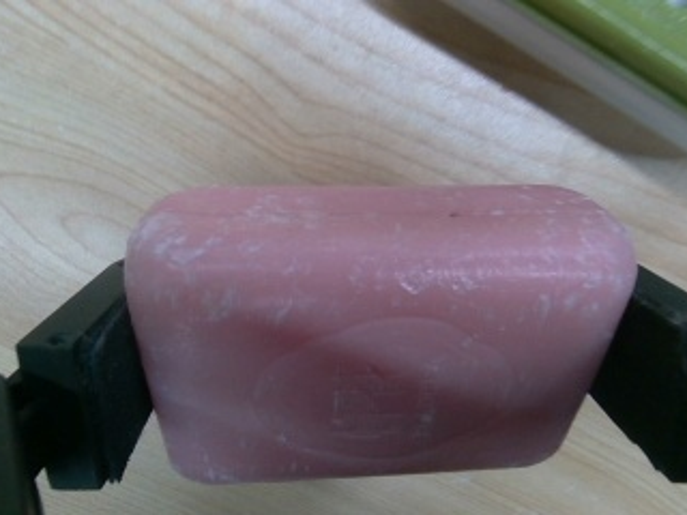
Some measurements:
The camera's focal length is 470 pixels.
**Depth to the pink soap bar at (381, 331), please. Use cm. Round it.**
6 cm

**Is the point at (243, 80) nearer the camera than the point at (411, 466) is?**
No

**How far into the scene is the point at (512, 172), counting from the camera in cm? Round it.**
13 cm

